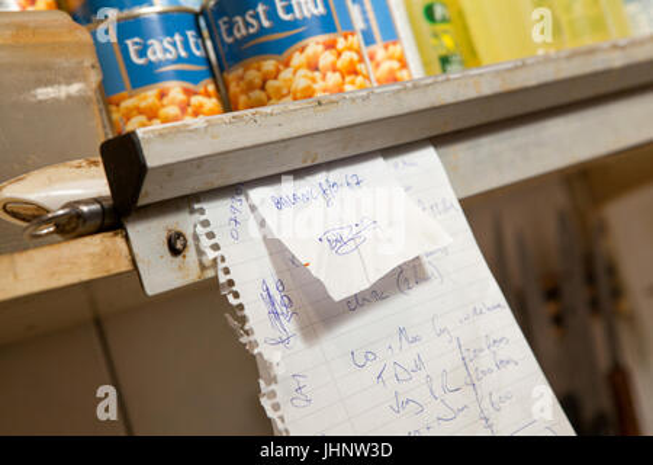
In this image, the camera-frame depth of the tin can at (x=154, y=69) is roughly 60 centimetres.
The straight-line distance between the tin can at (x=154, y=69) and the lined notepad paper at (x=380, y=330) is 22 centimetres.
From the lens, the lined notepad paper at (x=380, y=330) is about 56 centimetres away.
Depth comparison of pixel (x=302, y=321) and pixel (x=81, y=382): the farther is pixel (x=81, y=382).
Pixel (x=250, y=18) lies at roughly 60 centimetres from the camera.
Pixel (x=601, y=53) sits 66 centimetres from the camera.
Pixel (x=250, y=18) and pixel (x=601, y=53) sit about 25 centimetres from each other.
